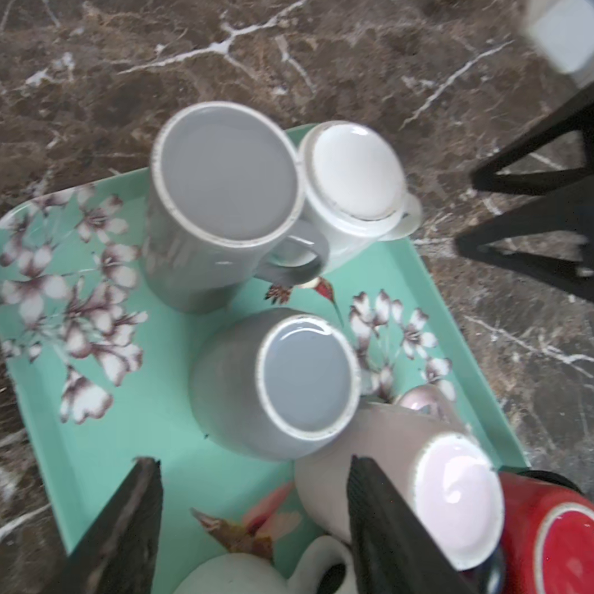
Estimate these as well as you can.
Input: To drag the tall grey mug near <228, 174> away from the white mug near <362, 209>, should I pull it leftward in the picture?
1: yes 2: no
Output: 1
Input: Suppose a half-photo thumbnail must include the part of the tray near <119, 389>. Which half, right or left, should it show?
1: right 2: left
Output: 2
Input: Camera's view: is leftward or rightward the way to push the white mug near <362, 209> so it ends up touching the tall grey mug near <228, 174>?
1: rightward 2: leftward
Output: 2
